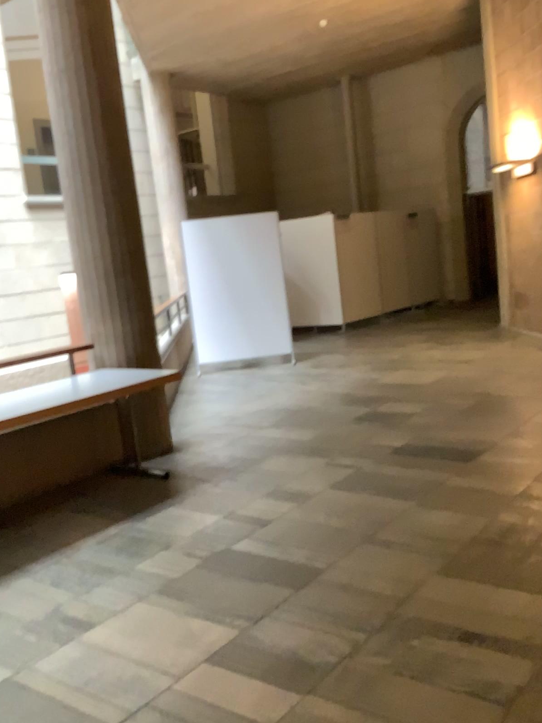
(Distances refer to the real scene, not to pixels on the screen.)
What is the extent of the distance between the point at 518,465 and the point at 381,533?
1242 millimetres

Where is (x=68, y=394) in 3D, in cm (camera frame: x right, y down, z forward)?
(-124, 20, 451)

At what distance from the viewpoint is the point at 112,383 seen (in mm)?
4691

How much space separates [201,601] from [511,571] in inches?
52.1

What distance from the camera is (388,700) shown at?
233 centimetres

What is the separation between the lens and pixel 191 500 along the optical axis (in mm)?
4452

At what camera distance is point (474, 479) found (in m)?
4.28

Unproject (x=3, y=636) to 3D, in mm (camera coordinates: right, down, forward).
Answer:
(-1099, 1131, 3037)

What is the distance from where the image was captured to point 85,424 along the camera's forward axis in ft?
16.0

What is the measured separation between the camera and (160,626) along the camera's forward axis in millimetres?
2965

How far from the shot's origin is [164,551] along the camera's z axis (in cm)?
374

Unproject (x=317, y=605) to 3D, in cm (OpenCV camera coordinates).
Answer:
(19, 99, 298)

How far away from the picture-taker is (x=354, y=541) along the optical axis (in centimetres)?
360

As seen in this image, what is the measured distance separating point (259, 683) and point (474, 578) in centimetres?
108

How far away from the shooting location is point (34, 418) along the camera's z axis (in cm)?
410
